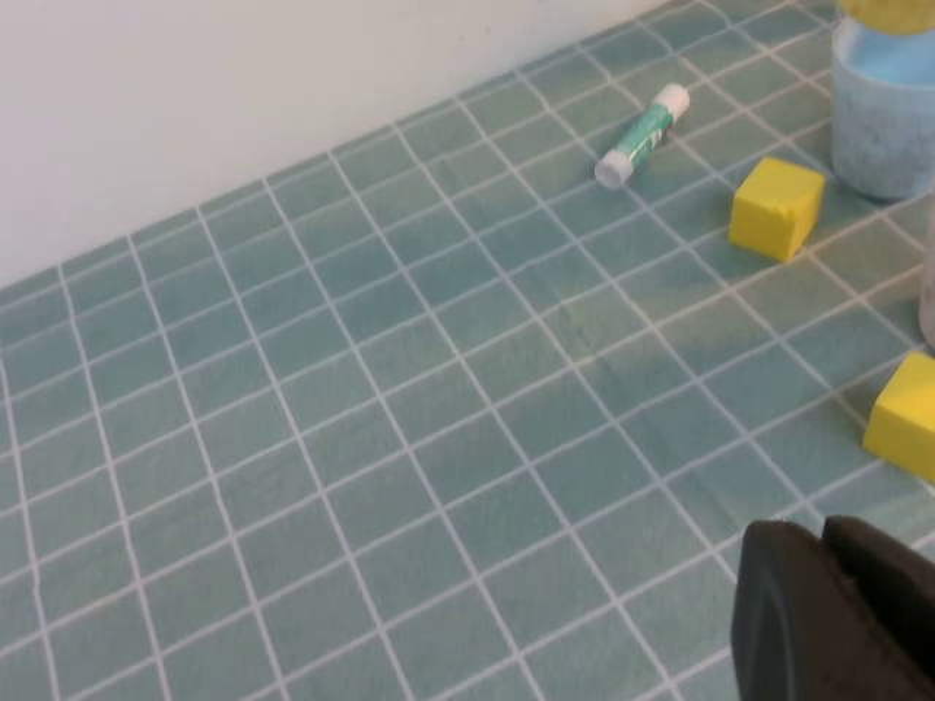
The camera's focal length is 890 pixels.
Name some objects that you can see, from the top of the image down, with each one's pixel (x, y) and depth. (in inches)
light blue cup: [884, 85], 17.0 in
white and teal tube: [672, 101], 22.0 in
yellow cube: [777, 206], 18.1 in

